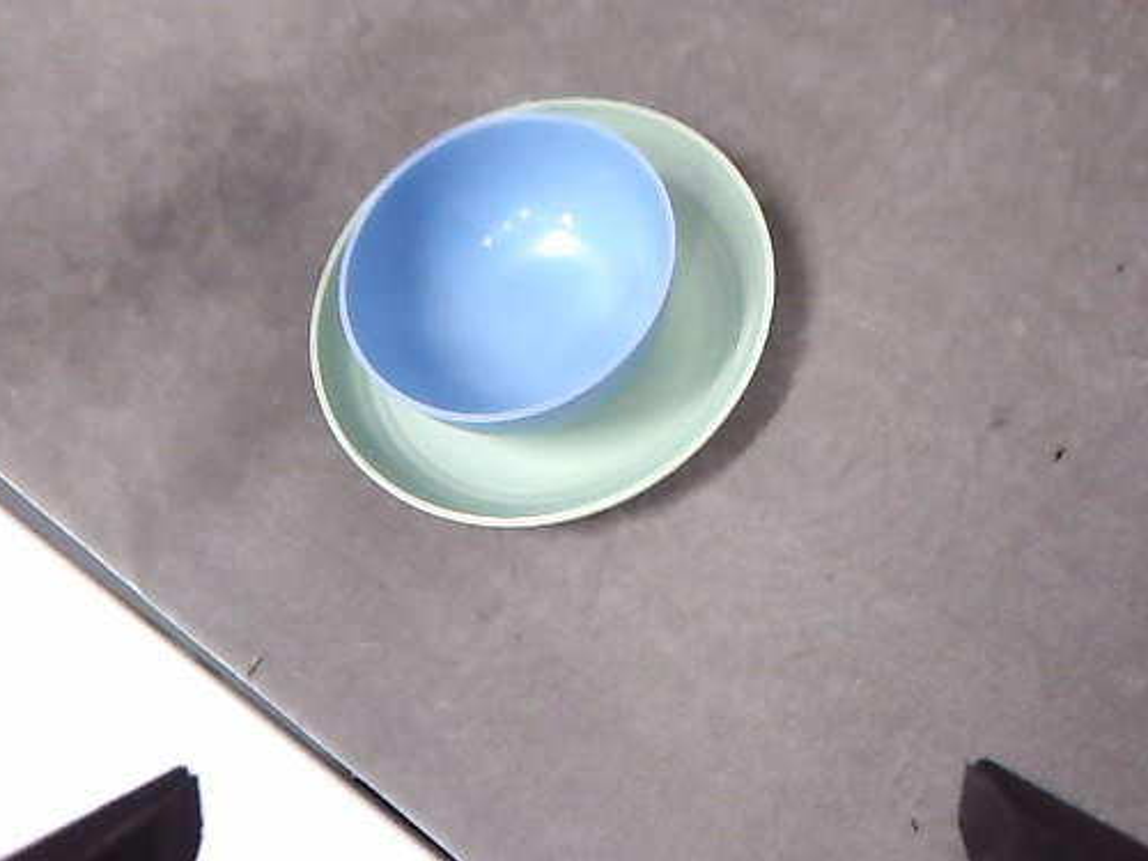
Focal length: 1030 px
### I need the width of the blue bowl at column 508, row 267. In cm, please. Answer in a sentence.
The estimated width of the blue bowl at column 508, row 267 is 12.1 cm.

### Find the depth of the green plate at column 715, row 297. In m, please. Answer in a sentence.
From the lens, the green plate at column 715, row 297 is about 0.432 m away.

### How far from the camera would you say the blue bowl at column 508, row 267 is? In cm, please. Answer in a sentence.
The depth of the blue bowl at column 508, row 267 is 45.0 cm.

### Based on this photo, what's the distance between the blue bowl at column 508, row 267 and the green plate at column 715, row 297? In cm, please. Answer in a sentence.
A string stretched from the blue bowl at column 508, row 267 to the green plate at column 715, row 297 would measure 9.1 cm.

